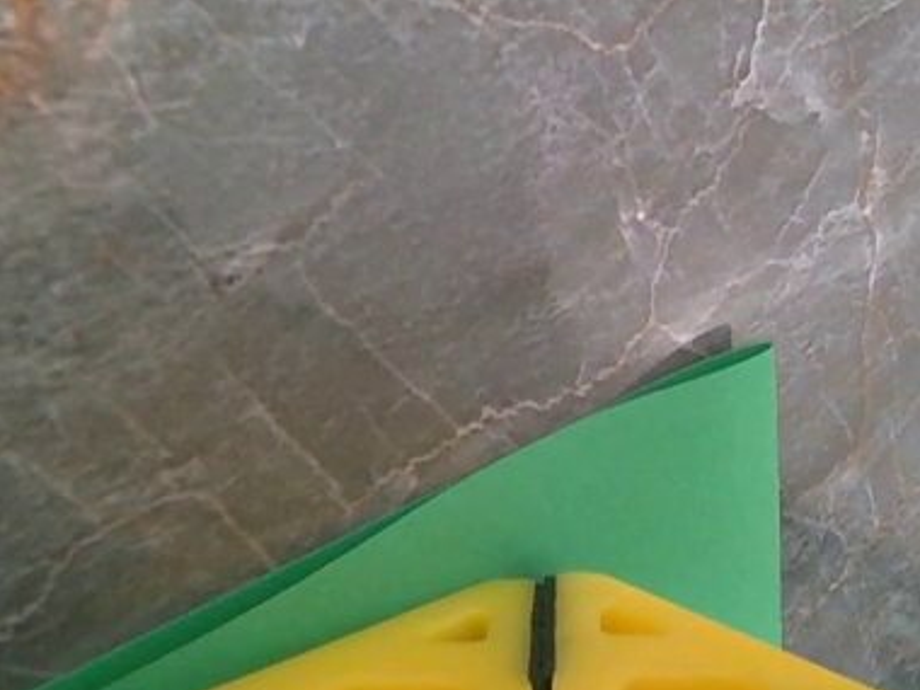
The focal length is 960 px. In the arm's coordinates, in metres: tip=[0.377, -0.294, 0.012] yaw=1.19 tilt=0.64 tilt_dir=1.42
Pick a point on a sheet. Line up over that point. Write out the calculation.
Sheet: at (637, 483)
Where the gripper would land: (534, 616)
Offset right in the picture ~ 0.010 m
Offset up in the picture ~ 0.013 m
Picture right, in the arm's axes = (cos(yaw), sin(yaw)) = (cos(1.19), sin(1.19)) = (0.372, 0.928)
Picture up, in the arm's axes = (-sin(yaw), cos(yaw)) = (-0.928, 0.372)
Move = offset right * picture right + offset up * picture up = 0.010 * (0.372, 0.928) + 0.013 * (-0.928, 0.372) = (-0.008, 0.014) m
Goal = tip + move = (0.377, -0.294) + (-0.008, 0.014) = (0.369, -0.280) m
Distance to move = sqrt((-0.008)**2 + 0.014**2) = 0.016 m
Lined up before the move (within 0.02 m)? 0.016 < 0.02, so yes
